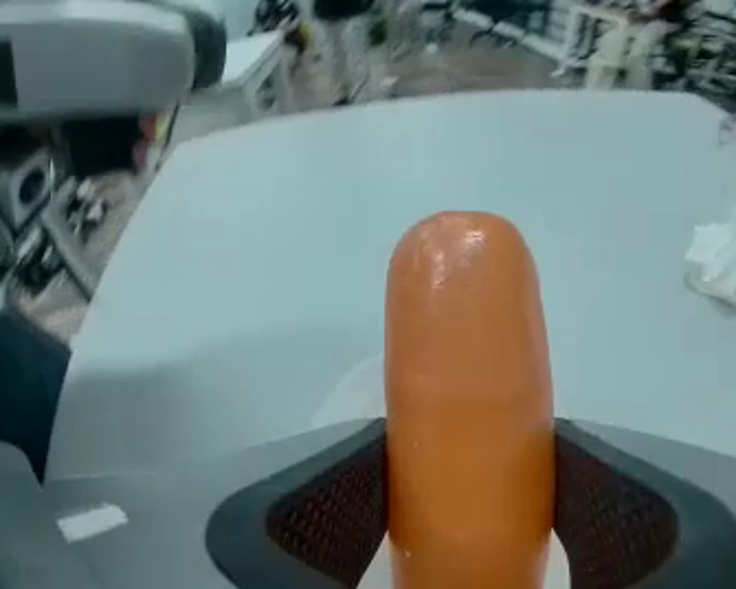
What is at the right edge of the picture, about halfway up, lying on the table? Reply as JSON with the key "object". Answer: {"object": "crumpled white item"}
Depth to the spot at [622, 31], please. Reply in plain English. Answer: From where the picture was taken, the spot at [622, 31] is about 140.1 cm away.
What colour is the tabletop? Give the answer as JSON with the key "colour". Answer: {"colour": "white"}
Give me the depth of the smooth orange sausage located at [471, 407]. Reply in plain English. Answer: The depth of the smooth orange sausage located at [471, 407] is 7.9 cm.
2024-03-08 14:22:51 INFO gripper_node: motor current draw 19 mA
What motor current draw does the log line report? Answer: 19 mA
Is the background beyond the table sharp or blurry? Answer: Blurry
